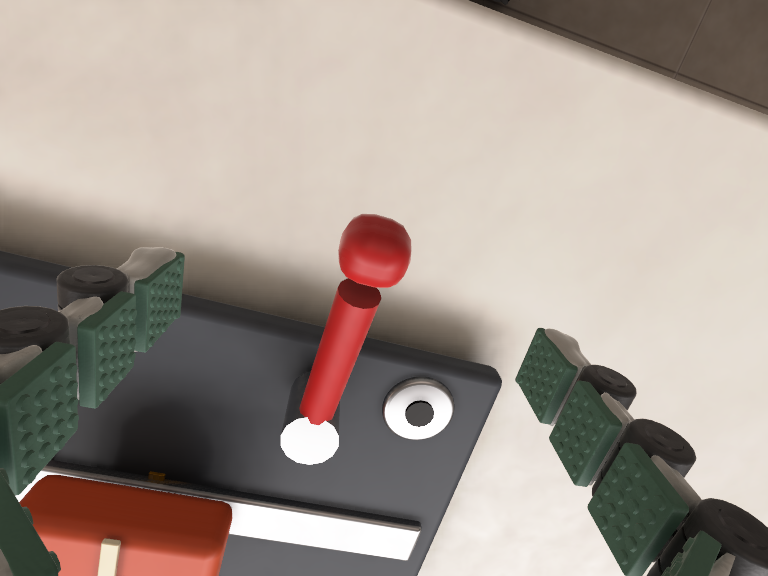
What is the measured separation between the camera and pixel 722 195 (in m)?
0.342

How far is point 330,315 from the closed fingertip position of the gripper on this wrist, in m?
0.076

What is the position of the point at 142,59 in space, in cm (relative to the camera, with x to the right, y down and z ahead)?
(-15.2, -14.4, 28.1)

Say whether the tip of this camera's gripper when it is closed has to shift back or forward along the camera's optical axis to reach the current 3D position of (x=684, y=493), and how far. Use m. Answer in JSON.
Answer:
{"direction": "back", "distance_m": 0.055}

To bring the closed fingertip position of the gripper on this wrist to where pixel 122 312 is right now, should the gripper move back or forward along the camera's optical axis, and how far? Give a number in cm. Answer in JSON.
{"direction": "back", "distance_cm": 4.6}

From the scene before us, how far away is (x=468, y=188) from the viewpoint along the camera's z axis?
325mm

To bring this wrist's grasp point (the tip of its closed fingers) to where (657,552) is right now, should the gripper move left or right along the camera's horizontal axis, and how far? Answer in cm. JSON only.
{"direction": "right", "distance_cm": 6.4}

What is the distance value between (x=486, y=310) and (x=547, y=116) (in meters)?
0.150

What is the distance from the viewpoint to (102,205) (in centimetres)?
31.0

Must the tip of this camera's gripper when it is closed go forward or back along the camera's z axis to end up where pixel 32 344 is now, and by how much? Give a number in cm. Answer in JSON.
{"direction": "back", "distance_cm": 6.5}

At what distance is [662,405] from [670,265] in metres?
0.137

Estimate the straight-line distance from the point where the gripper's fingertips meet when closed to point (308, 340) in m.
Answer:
0.177

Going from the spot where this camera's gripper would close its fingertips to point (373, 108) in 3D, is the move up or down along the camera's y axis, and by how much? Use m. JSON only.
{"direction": "up", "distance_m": 0.132}

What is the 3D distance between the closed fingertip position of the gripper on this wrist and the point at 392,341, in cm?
21.8

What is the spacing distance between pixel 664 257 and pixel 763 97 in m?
1.194

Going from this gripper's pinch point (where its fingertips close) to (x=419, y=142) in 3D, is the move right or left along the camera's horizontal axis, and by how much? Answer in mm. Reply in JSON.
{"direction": "right", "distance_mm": 32}

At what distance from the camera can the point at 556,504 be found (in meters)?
0.441

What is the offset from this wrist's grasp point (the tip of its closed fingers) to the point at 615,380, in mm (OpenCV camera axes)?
(73, 15, -22)

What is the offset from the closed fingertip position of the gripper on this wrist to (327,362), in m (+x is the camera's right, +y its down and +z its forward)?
(-0.023, 0.028, 0.086)

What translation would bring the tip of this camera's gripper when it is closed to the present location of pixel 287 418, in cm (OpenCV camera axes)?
(-5.3, 7.0, 12.8)
